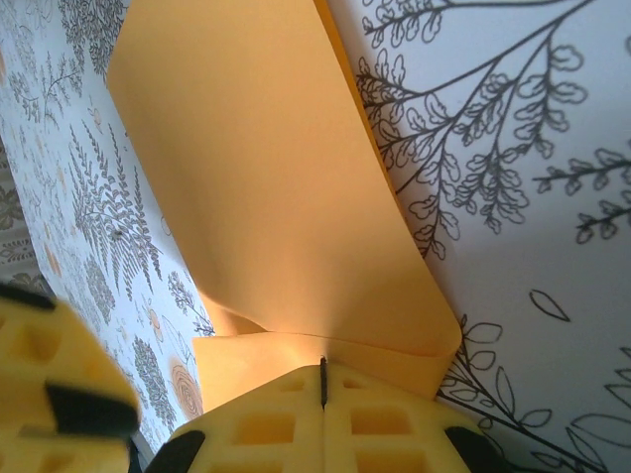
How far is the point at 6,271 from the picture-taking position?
0.593 m

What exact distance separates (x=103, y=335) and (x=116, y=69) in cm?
25.0

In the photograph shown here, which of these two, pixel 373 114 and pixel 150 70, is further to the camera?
pixel 150 70

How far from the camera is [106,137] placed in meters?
0.177

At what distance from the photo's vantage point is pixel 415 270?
6.7cm

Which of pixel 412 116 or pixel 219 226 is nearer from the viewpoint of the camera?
pixel 412 116

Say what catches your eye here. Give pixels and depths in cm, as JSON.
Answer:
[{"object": "folded orange paper", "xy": [267, 197], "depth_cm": 9.1}]

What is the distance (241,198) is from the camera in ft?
0.327

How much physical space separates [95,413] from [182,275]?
6.4cm

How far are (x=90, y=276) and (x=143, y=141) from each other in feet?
0.638

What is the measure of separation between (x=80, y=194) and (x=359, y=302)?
0.234 m

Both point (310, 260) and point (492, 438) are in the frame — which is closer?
point (492, 438)

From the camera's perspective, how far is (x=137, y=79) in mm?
127

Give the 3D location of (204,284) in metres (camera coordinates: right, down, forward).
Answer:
(-0.039, 0.017, 0.135)

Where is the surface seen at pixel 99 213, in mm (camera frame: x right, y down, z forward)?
(-124, -13, 222)

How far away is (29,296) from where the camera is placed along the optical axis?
105 mm

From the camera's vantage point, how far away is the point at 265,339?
112 mm

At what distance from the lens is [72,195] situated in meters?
0.265
